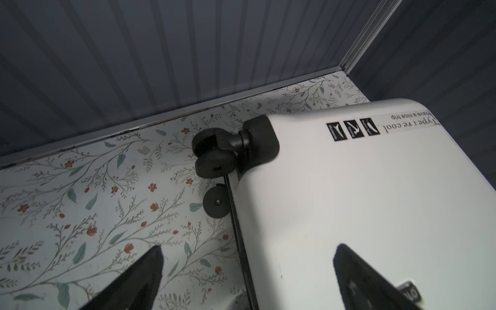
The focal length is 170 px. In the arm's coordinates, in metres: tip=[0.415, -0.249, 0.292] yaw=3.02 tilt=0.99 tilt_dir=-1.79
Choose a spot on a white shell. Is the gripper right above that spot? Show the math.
White shell: at (362, 201)
Spot straight below the gripper: (225, 260)
Offset right in the image ~ 0.140 m
Offset up in the image ~ 0.050 m
Image right, in the arm's axes = (cos(yaw), sin(yaw)) = (cos(3.02), sin(3.02)) = (-0.993, 0.121)
Image up, in the arm's axes = (-sin(yaw), cos(yaw)) = (-0.121, -0.993)
Move = offset right * image right + offset up * image up = 0.140 * (-0.993, 0.121) + 0.050 * (-0.121, -0.993) = (-0.145, -0.033) m
Goal = tip + move = (0.415, -0.249) + (-0.145, -0.033) = (0.270, -0.282) m
Distance to move = sqrt((-0.145)**2 + (-0.033)**2) = 0.149 m
Lined up (within 0.02 m)? 0.149 >= 0.02, so no
